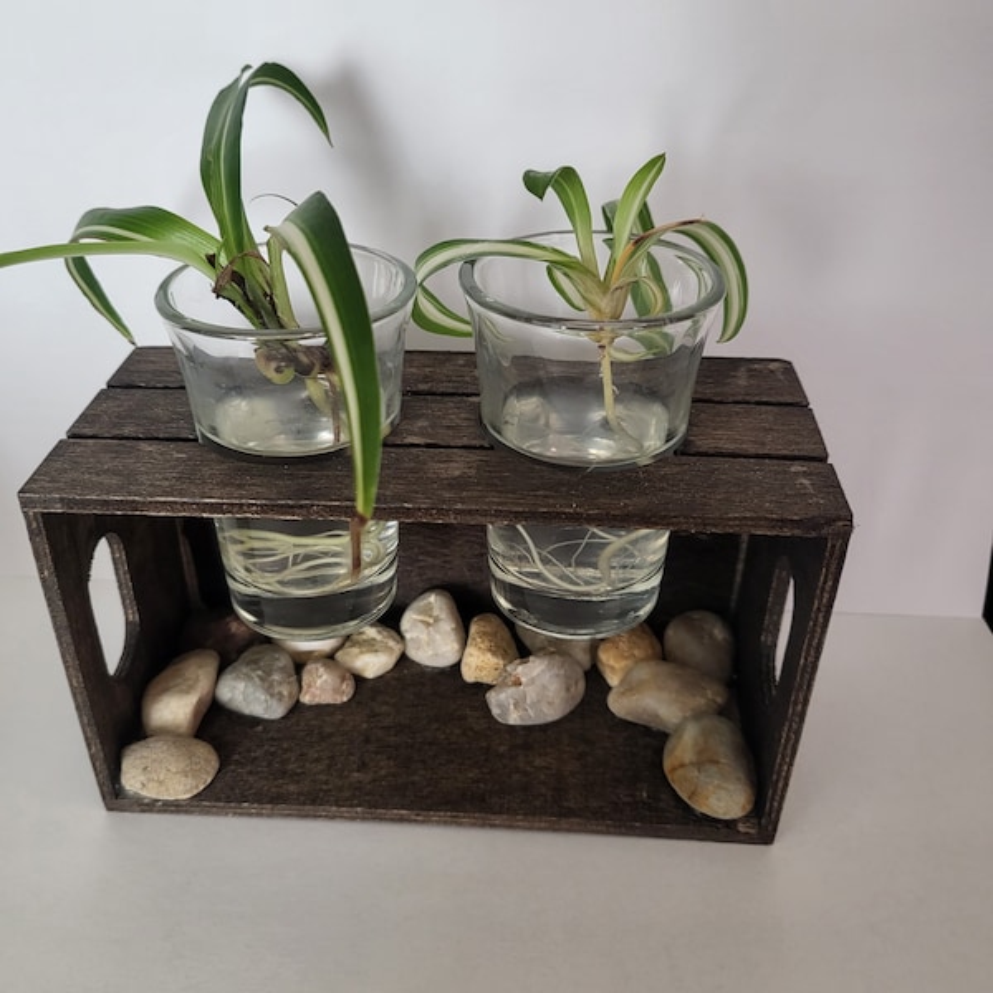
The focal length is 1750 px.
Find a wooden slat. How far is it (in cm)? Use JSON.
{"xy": [446, 487], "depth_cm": 51.9}
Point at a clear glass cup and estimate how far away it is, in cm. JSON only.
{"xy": [588, 361], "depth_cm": 51.9}
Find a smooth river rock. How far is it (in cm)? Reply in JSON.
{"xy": [664, 694], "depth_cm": 60.2}
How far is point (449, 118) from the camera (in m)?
0.572
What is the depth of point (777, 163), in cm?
57.5
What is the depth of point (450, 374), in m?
0.577
